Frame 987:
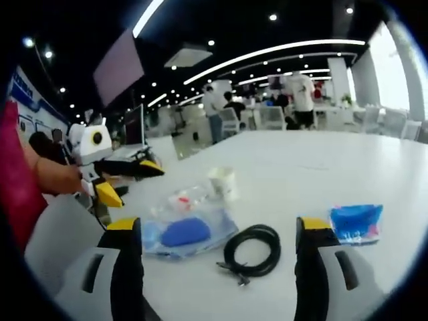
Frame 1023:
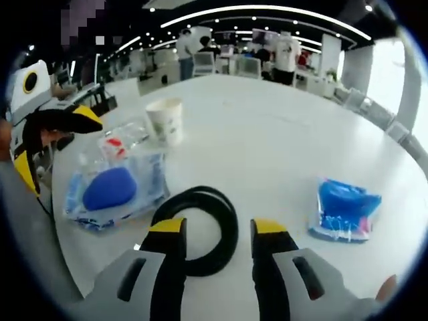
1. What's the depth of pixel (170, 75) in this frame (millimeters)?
4049 mm
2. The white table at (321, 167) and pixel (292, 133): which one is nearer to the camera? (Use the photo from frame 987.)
the white table at (321, 167)
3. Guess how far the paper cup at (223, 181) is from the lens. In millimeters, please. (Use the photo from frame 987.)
347 mm
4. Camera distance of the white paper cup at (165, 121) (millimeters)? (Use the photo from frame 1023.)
231 mm
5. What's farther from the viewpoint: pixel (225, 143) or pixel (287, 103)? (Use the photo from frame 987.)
pixel (287, 103)
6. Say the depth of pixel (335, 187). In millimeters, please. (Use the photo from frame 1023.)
135 mm
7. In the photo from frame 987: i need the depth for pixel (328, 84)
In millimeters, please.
3449 mm
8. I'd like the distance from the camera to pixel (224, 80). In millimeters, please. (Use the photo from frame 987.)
4946 mm
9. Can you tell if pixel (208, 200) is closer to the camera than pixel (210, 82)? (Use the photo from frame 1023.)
yes
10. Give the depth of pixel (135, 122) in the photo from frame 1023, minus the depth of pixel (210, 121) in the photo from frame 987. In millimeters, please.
-3482 mm
